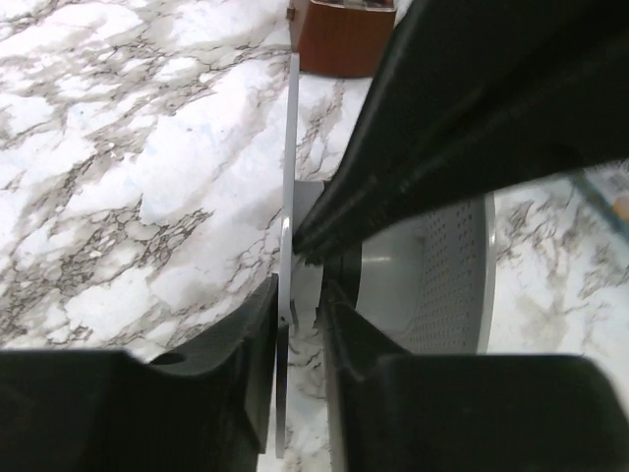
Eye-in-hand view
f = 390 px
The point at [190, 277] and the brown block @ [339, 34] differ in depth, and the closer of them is the point at [190, 277].
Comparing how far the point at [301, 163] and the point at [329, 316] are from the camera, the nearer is the point at [329, 316].
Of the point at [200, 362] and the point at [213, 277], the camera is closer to the point at [200, 362].
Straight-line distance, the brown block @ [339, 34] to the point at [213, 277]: 24.1 cm.
